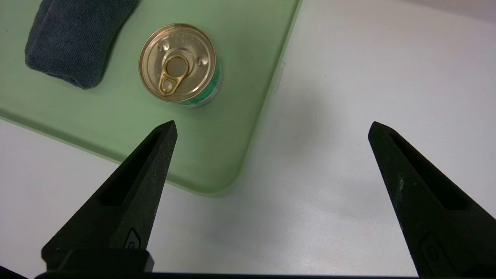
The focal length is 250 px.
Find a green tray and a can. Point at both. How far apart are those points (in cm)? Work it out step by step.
Green tray: pixel (100, 118), depth ≈ 24.8 cm
Can: pixel (179, 65), depth ≈ 20.6 cm
Offset in the image plane ≈ 9.9 cm
Depth offset = 24.8 - 20.6 = 4.2 cm
Straight-line distance = √(offset in the image plane² + depth offset²) = √(9.9² + 4.2²) = 10.8 cm
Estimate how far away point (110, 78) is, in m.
0.249
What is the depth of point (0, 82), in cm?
26.2
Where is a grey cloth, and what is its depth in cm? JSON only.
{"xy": [76, 24], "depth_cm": 20.7}
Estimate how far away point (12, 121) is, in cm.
25.5
